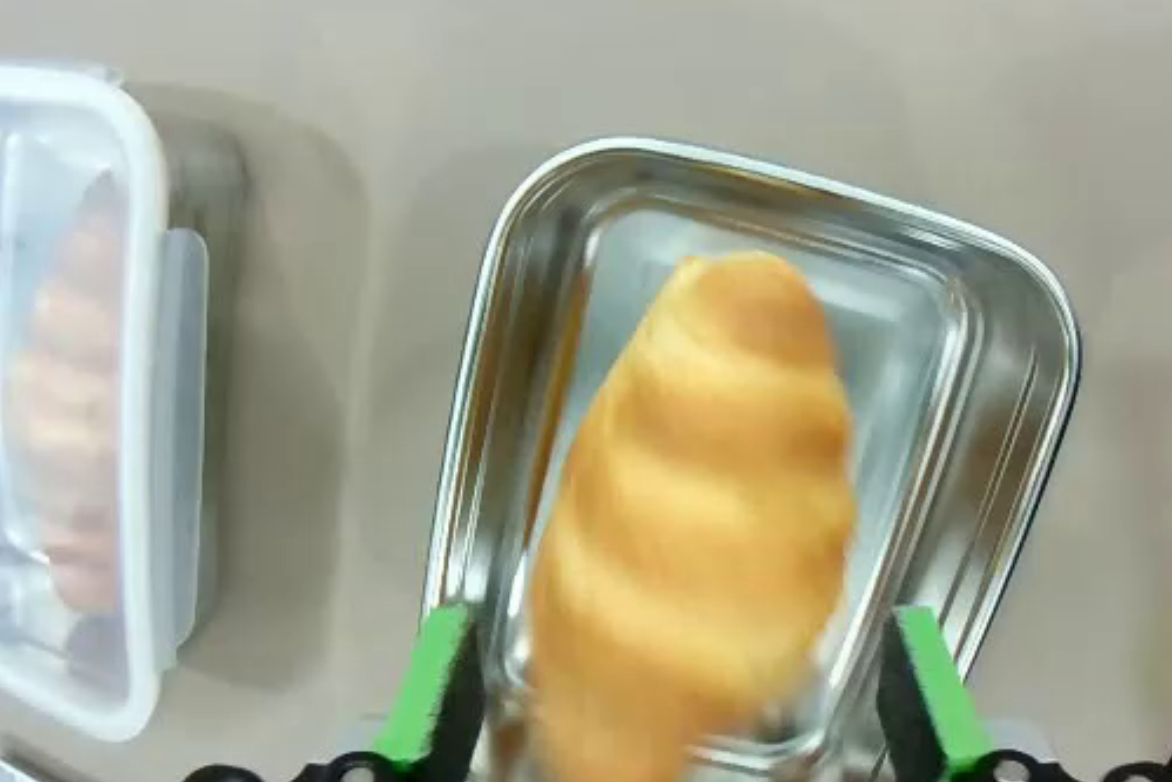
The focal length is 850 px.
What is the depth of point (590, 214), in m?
0.207
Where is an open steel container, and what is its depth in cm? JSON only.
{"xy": [992, 435], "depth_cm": 19.6}
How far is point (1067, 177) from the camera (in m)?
0.210
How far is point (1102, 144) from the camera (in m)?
0.207
